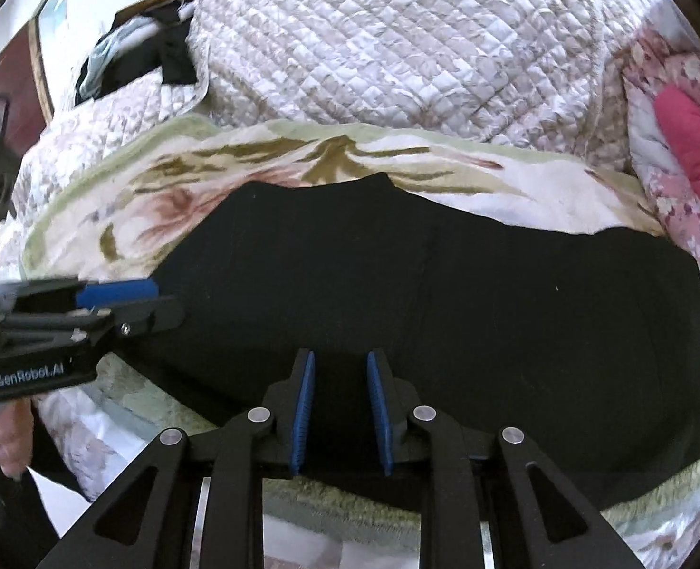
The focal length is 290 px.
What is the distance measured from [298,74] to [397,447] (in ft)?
1.890

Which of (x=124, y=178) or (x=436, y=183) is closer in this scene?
(x=436, y=183)

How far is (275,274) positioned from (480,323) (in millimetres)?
119

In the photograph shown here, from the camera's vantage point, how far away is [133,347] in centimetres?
13.2

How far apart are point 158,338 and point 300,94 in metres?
0.500

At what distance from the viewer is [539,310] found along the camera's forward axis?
0.139m

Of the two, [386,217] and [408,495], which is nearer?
[408,495]

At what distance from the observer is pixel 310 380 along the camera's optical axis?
0.102 metres

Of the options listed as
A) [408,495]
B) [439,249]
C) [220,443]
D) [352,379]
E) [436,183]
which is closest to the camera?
[220,443]

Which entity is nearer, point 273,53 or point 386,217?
point 386,217

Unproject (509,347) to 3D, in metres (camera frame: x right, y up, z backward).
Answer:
(0.079, -0.031, -0.127)

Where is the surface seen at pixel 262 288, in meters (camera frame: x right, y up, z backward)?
(-0.050, -0.002, -0.163)

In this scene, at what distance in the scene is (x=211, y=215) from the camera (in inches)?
8.77

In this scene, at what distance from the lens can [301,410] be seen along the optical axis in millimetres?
81

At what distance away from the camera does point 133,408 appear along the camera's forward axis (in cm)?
11.8

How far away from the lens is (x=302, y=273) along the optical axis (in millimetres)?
170

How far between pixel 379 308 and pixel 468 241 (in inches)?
3.34

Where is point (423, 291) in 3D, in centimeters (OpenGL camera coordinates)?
(4.0, -0.4, -15.6)

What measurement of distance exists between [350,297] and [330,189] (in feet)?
0.406

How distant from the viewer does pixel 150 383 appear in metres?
0.129

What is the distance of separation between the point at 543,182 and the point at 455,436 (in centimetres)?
33.6

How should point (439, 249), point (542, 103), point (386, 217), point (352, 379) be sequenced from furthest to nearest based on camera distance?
point (542, 103) → point (386, 217) → point (439, 249) → point (352, 379)

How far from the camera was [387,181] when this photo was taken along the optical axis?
0.246 meters
